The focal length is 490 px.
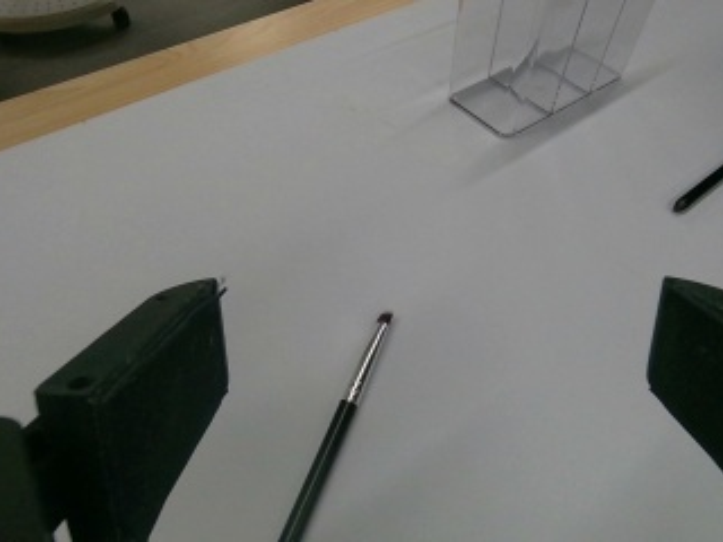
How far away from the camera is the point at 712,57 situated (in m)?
0.37

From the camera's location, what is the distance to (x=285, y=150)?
311 mm

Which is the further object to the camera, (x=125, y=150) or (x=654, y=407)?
(x=125, y=150)

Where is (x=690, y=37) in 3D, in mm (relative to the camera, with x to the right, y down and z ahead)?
(270, -192, 386)

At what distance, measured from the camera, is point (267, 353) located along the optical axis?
224 millimetres

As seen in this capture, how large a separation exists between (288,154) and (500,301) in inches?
6.28

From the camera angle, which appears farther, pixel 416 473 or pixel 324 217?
pixel 324 217

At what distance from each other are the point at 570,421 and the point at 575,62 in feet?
0.72

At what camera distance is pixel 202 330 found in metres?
0.09

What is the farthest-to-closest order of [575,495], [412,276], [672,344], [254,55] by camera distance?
[254,55], [412,276], [575,495], [672,344]

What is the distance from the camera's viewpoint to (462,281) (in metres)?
0.24

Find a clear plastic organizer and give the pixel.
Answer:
[541, 57]

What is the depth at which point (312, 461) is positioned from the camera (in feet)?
0.64

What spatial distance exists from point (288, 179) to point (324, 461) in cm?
16.7

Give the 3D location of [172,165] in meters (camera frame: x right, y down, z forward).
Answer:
(-0.114, -0.064, 0.304)

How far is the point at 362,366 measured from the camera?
21.6cm

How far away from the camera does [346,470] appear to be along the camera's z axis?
0.628 ft

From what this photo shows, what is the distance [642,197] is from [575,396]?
0.14 m
